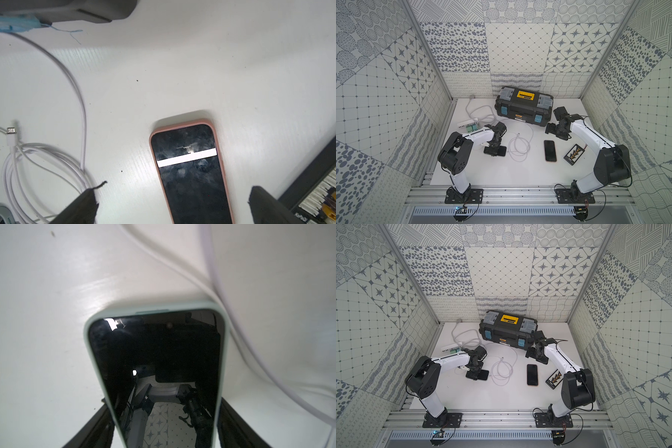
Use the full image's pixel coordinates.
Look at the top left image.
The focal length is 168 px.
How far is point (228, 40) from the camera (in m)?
0.17
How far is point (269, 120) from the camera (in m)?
0.18
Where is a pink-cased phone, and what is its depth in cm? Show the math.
Pixel: (194, 188)
Edge pixels: (163, 191), (226, 178)
Span in pixels = sqrt((226 - 163)^2 + (191 - 178)^2) = 64 px
Real span ≈ 7.5 cm
Distance = focal length * real span / span in pixels = 168 * 7.5 / 64 = 19.7 cm
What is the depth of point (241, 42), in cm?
16.4
